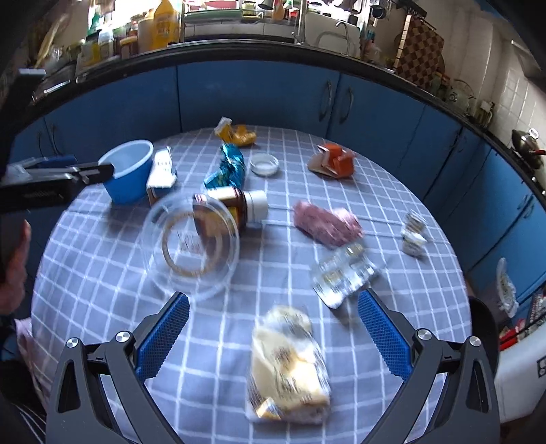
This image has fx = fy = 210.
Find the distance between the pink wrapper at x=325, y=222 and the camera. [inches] 8.0
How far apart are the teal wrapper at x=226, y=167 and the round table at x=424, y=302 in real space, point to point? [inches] 10.9
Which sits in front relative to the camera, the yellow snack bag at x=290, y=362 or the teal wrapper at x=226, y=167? yellow snack bag
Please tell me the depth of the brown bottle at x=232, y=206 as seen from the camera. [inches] 7.2
